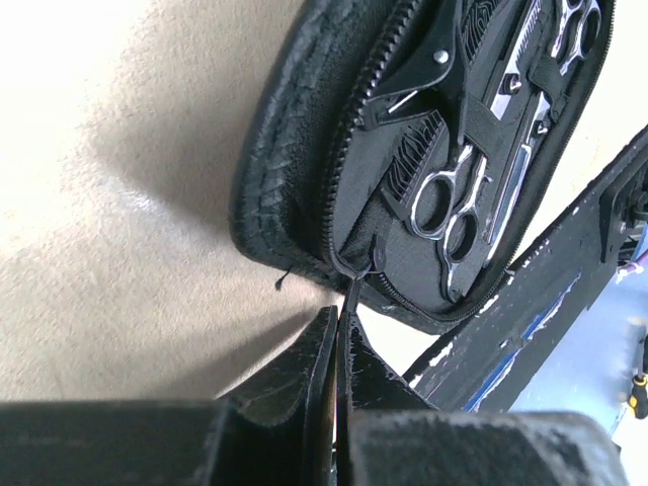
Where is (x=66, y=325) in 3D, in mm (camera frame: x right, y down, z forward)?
(-59, 19, 105)

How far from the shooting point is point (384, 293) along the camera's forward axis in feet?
0.55

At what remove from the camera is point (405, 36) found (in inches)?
4.66

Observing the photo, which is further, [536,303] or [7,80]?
[536,303]

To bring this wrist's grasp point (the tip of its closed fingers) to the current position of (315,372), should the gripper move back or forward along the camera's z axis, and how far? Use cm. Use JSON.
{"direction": "back", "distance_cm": 5.8}

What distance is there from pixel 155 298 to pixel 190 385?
3.2 cm

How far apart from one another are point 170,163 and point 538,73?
0.556 feet

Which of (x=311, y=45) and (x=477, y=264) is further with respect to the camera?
(x=477, y=264)

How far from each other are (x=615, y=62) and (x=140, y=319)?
0.32 meters

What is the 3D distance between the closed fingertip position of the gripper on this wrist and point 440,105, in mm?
82

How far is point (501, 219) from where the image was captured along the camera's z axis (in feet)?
0.69

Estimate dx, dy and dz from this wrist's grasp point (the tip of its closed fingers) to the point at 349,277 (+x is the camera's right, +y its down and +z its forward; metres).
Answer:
(0.004, -0.014, 0.002)

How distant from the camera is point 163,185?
110 millimetres

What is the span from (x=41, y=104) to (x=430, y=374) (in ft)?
0.64

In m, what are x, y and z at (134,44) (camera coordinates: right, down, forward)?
(-0.041, -0.043, 0.097)

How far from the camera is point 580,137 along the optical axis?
26.9 cm

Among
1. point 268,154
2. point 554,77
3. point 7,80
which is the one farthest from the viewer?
point 554,77

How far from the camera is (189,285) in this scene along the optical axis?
0.12 metres

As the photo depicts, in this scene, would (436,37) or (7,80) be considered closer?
(7,80)

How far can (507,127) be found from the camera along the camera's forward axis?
191 mm

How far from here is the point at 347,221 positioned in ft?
0.48

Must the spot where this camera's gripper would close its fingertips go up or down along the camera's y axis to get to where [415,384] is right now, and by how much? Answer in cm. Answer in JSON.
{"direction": "down", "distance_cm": 4.5}

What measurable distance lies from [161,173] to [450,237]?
4.84 inches

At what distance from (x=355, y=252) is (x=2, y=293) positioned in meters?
0.10

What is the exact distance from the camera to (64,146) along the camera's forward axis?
9.5 cm

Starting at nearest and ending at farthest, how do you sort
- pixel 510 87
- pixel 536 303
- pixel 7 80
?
pixel 7 80 < pixel 510 87 < pixel 536 303

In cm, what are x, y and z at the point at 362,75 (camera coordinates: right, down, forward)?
(1.1, -4.5, 11.5)
